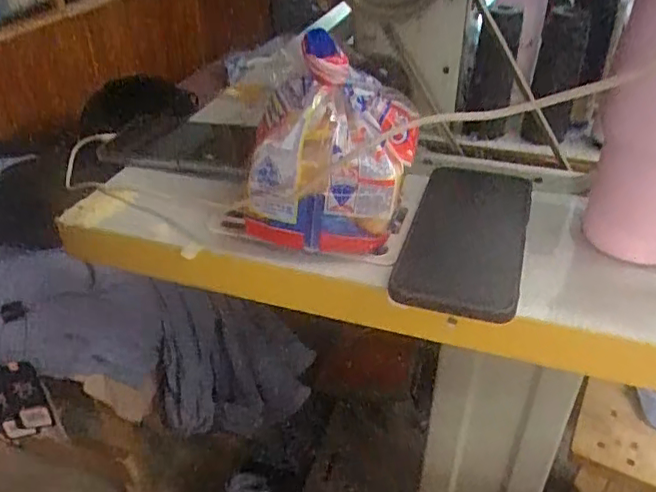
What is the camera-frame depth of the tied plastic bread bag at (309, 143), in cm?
42.3
